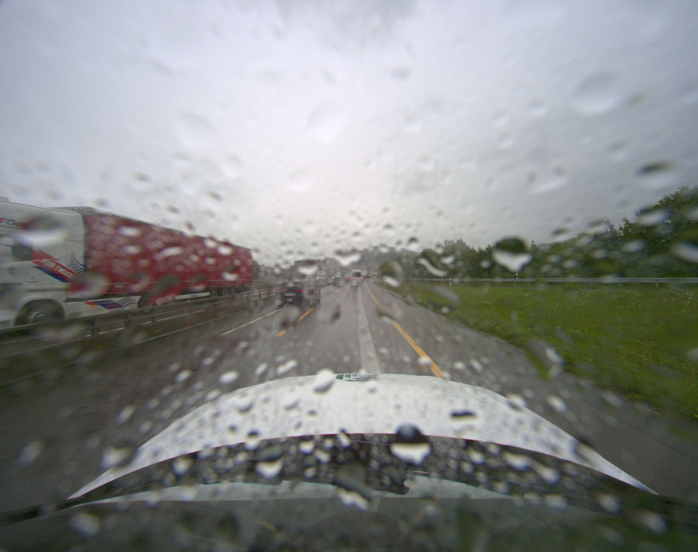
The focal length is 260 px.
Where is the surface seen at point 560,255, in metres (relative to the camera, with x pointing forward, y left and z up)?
(30.42, -24.10, 2.20)

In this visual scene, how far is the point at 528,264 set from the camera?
110 feet

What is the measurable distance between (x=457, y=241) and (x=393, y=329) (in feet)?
169

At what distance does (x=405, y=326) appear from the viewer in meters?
7.77

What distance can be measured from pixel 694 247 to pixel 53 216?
114 ft

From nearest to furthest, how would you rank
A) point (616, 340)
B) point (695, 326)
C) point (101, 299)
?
point (616, 340) < point (695, 326) < point (101, 299)

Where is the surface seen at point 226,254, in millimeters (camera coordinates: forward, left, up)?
(18213, 8886, 1411)

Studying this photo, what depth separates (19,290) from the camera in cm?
736

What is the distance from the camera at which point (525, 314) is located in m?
9.94

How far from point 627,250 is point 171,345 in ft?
104

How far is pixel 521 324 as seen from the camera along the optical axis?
7.84 meters

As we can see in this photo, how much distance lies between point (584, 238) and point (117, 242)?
3541cm

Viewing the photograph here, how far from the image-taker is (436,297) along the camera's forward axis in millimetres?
17469

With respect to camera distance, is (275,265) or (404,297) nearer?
(275,265)

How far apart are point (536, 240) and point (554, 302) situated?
30.6m

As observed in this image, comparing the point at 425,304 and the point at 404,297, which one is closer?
the point at 425,304

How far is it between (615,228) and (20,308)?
37825 millimetres

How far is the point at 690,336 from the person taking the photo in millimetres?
5557

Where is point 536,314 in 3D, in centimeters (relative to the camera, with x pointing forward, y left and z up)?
(938, -655, -141)

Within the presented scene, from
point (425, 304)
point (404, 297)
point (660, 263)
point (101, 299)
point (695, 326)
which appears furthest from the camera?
point (660, 263)

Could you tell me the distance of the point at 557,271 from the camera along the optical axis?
92.3 feet

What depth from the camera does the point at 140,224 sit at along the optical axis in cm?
1107

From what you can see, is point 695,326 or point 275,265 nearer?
point 695,326
